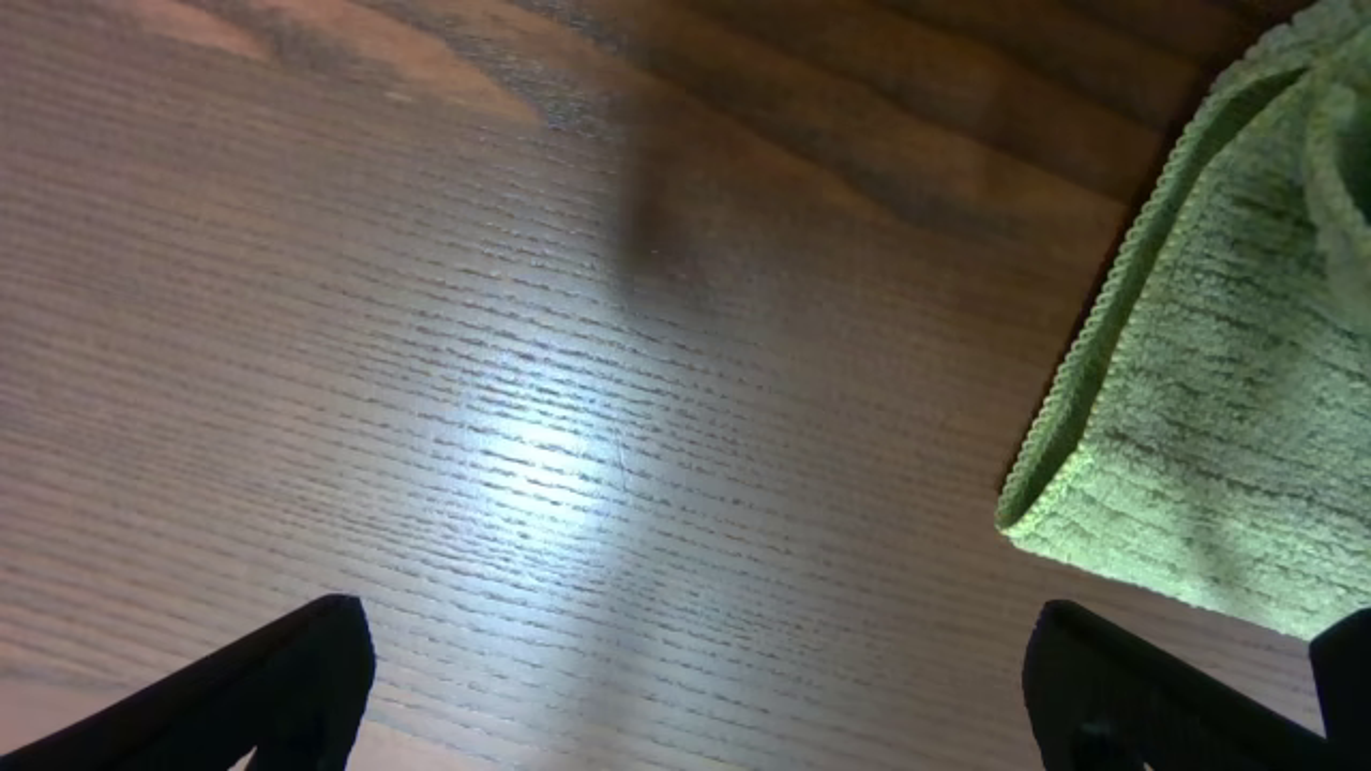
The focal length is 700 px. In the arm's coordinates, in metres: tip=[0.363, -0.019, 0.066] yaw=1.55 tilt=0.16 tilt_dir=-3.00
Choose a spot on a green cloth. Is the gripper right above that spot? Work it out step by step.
Green cloth: pixel (1187, 485)
Where the gripper would land: (695, 433)
Gap right in the image ≈ 0.107 m
Gap up in the image ≈ -0.004 m
Image right, in the arm's axes = (cos(yaw), sin(yaw)) = (cos(1.55), sin(1.55)) = (0.021, 1.000)
Image up, in the arm's axes = (-sin(yaw), cos(yaw)) = (-1.000, 0.021)
Move = gap right · image right + gap up · image up = 0.107 · (0.021, 1.000) + (-0.004) · (-1.000, 0.021) = (0.006, 0.107) m
Goal = tip + move = (0.363, -0.019) + (0.006, 0.107) = (0.369, 0.088) m
Distance to move = √(0.006² + 0.107²) = 0.107 m
Lined up (within 0.02 m)? 0.107 ≥ 0.02, so no
